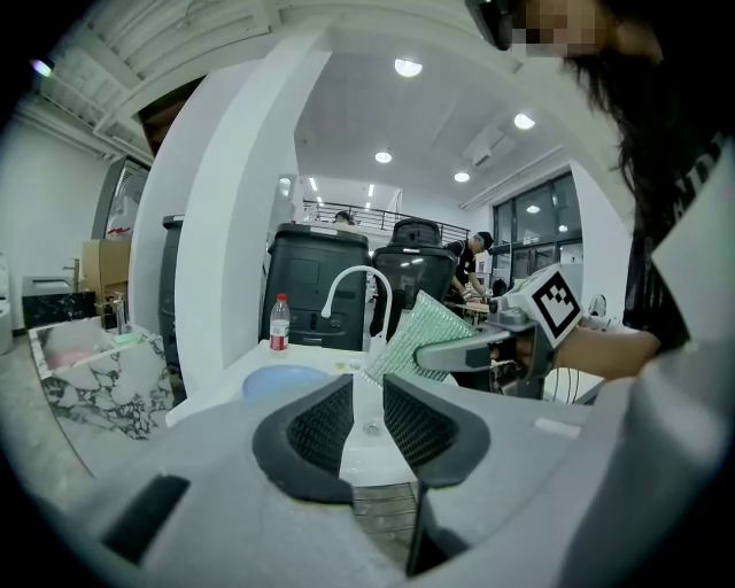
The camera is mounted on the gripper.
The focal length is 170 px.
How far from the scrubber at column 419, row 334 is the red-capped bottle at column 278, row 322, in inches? 19.9 in.
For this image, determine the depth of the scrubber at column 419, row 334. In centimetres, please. 19.1 cm.
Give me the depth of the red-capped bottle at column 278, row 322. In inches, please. 21.2 in.
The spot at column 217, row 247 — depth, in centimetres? 40.6 cm.
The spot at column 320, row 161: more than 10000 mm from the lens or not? No.
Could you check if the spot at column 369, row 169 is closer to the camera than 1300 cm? Yes.
